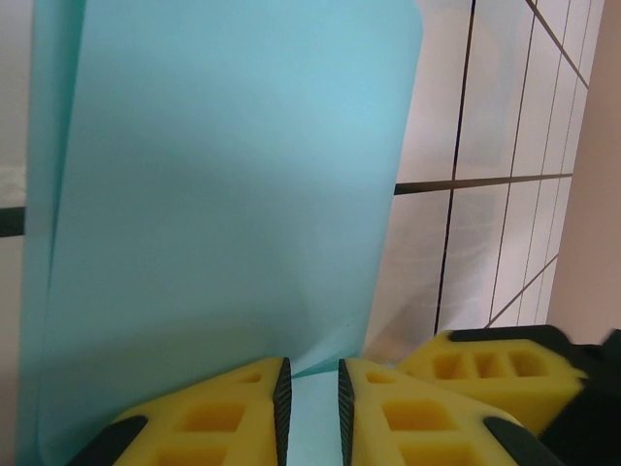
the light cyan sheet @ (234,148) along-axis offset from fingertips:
0.01m
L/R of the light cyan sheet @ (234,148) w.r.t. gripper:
left
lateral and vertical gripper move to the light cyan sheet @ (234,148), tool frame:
left by 0.02m / up by 0.05m
